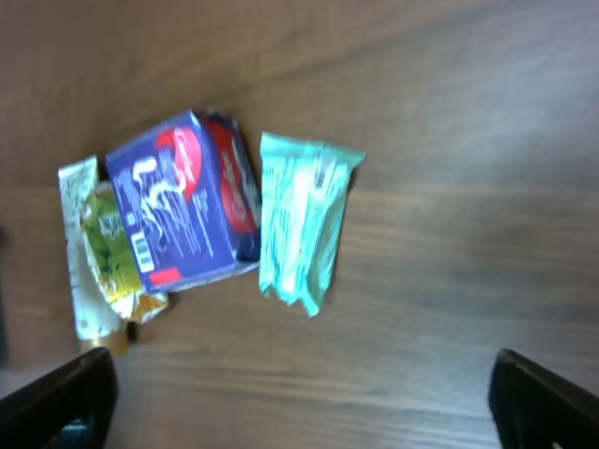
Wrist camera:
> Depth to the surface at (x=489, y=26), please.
Approx. 25.0 cm
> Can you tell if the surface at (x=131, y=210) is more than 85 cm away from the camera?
No
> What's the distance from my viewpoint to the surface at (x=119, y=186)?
Approx. 35.2 cm
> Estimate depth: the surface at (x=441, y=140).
Approx. 27.4 cm
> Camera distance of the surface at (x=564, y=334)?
Approx. 25.6 cm
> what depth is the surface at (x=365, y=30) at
Approx. 28.7 cm
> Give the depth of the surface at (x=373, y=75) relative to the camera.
Approx. 28.9 cm
